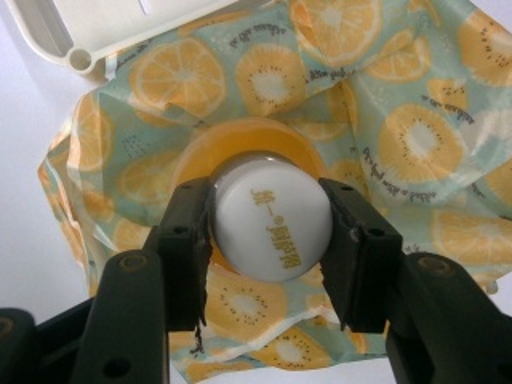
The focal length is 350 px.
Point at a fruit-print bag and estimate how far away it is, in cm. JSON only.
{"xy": [394, 80], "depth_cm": 20.7}
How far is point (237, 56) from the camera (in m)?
0.187
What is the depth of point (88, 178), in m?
0.208
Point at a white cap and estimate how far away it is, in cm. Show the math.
Position in the image: (272, 220)
Edges: (272, 159), (272, 280)
Size in the image = 280 - 159 = 121 px
Actual size ≈ 3.2 cm
Depth = focal length · actual size / size in the image = 350 · 3.2 / 121 = 9.3 cm
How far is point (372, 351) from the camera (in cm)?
21.1
